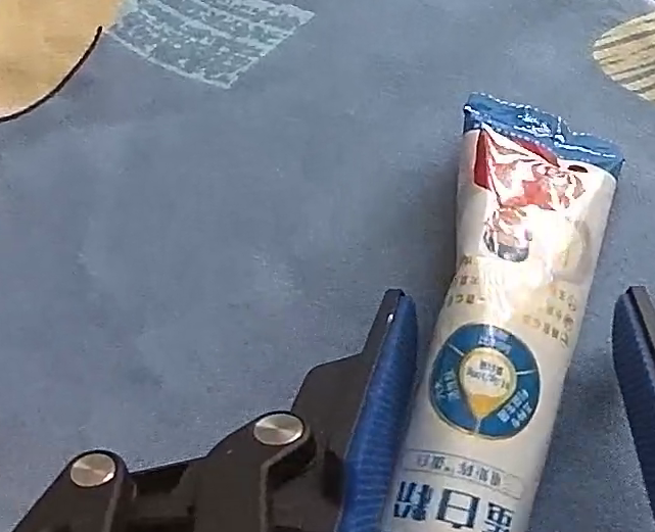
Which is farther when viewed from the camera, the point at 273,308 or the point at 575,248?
the point at 273,308

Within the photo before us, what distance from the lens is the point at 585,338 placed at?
122 millimetres

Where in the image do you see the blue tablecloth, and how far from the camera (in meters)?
(124, 222), 0.158 meters

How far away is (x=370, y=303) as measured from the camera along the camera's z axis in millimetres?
136

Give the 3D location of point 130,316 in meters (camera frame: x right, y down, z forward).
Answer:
(-0.048, 0.013, 0.147)

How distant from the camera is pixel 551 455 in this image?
4.49 inches

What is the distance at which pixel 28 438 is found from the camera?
138 mm

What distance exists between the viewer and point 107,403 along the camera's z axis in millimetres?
138

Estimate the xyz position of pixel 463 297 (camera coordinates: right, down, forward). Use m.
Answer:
(0.023, 0.006, 0.106)

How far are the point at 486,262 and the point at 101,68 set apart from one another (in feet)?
0.43

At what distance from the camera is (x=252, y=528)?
0.07 metres

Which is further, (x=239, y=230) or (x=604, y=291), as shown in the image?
(x=239, y=230)

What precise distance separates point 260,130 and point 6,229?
7.9cm

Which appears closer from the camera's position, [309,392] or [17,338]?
[309,392]

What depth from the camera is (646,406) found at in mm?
86

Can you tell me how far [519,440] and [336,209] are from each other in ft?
0.24

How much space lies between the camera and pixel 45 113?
17.1 centimetres

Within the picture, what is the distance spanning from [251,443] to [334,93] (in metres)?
0.11
